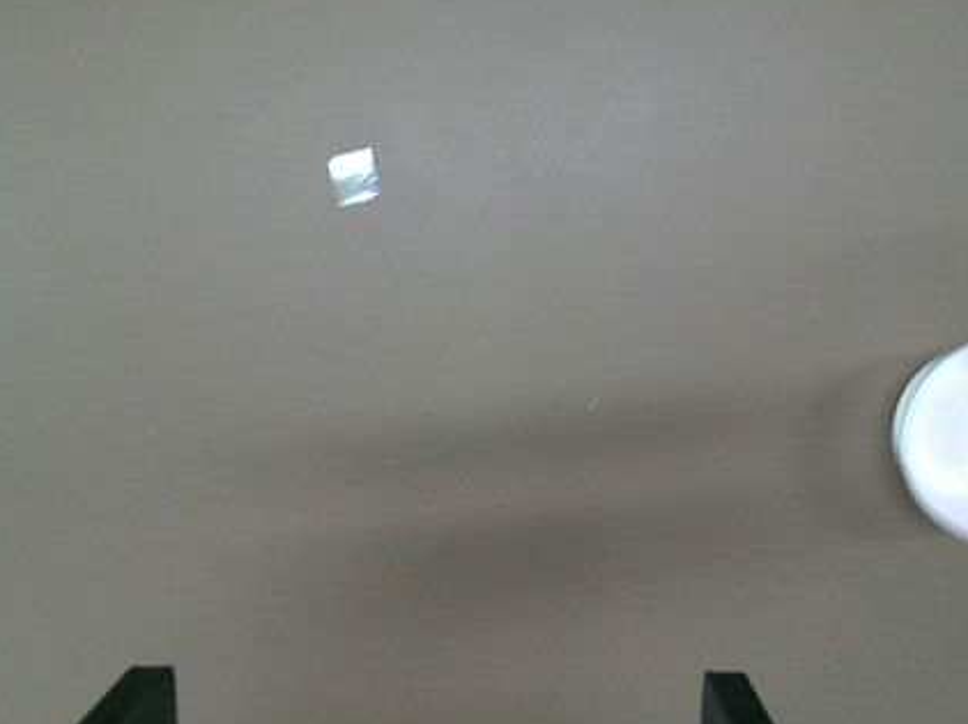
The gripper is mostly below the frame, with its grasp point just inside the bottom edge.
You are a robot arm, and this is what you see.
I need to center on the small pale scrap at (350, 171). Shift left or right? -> From what I can see, left.
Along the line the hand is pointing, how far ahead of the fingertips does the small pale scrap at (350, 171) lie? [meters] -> Estimated 0.404 m.
